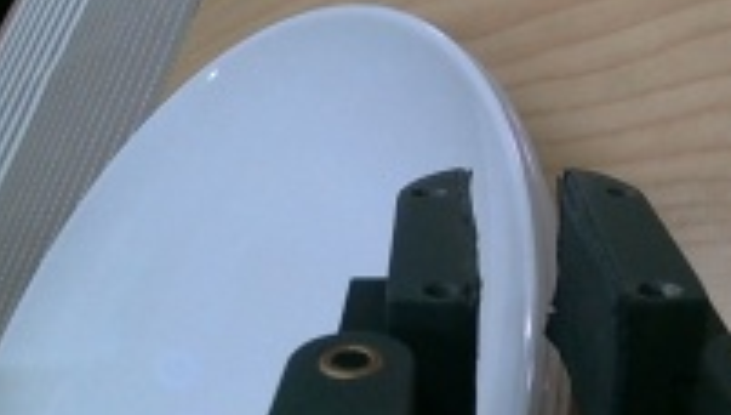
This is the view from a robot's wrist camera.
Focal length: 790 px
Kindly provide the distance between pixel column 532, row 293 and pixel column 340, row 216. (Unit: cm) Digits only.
10.0
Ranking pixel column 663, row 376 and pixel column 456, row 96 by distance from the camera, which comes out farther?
pixel column 456, row 96
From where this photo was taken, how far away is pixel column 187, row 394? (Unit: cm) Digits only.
22.0
